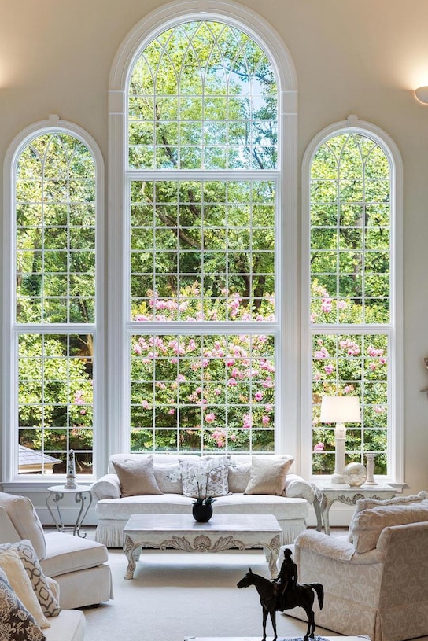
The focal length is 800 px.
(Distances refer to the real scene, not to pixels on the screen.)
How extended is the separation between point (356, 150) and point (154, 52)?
7.37 feet

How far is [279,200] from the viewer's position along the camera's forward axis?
7.88m

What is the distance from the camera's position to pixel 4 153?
7.79 m

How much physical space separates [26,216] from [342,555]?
15.4 ft

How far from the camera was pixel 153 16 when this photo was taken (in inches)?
305

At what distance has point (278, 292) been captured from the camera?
7.87m

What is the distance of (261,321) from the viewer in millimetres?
7907

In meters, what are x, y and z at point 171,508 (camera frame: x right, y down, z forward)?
(-0.36, 1.60, 6.82)

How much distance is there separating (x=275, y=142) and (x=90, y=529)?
4.17 meters

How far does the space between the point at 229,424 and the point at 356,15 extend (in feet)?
13.8

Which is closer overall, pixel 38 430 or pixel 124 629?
pixel 124 629

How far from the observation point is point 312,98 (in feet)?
25.7

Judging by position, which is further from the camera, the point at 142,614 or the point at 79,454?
the point at 79,454

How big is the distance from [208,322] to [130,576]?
2.70 m

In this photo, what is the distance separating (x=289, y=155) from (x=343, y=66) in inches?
40.4

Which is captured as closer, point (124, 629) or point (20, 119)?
point (124, 629)

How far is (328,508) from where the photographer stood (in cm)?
688

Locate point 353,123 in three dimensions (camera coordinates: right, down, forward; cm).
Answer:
(136, -193, 779)

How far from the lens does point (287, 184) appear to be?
308 inches

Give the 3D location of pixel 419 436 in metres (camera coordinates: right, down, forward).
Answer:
(1.99, 1.12, 7.79)

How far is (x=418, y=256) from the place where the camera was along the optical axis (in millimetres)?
7842
